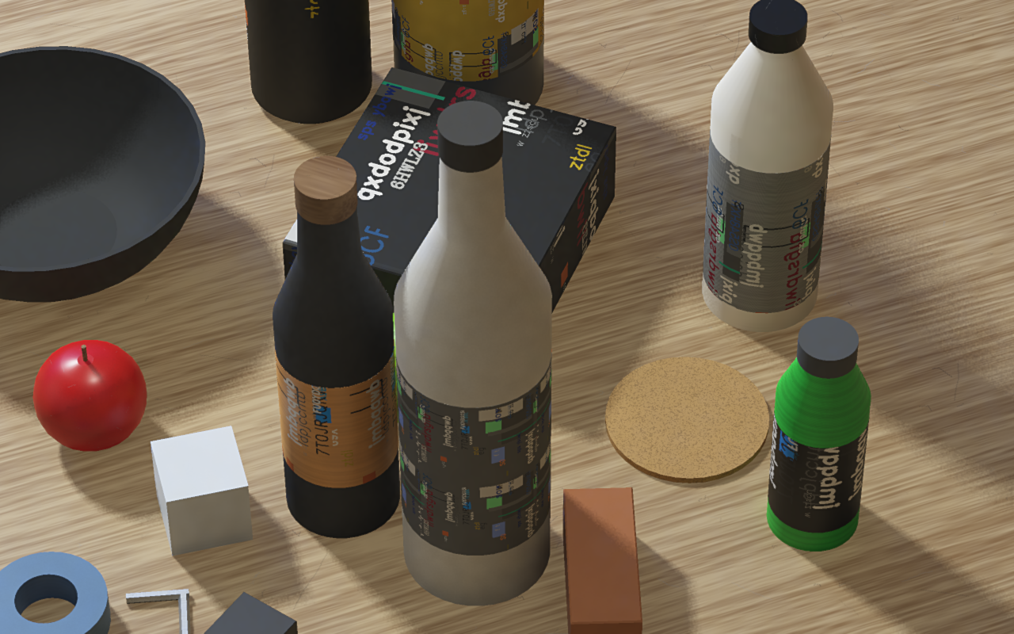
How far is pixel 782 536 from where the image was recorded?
71.46 inches

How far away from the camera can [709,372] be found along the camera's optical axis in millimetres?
1895

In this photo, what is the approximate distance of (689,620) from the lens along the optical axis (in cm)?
178.2

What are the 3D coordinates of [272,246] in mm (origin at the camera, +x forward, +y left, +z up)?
(1970, 132, 40)

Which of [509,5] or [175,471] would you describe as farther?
[509,5]

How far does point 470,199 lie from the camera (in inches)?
63.48

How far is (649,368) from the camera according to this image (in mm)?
1897

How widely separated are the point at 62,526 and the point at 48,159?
26.8 cm

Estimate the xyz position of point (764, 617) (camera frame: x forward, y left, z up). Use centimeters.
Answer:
(178.3, -13.1, -15.3)

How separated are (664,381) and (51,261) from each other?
1.153ft

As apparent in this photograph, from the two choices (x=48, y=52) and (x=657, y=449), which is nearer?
(x=657, y=449)

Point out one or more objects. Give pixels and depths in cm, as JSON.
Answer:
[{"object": "coaster", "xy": [687, 420], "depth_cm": 187.1}, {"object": "box", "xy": [601, 562], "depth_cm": 176.1}]

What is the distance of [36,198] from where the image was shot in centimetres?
199.1

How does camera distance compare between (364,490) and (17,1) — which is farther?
(17,1)

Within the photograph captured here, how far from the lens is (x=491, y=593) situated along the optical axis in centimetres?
178.3

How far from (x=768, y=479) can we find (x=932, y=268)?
18.5 centimetres

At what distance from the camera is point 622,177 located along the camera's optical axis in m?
2.007

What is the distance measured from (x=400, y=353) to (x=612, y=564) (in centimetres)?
16.6
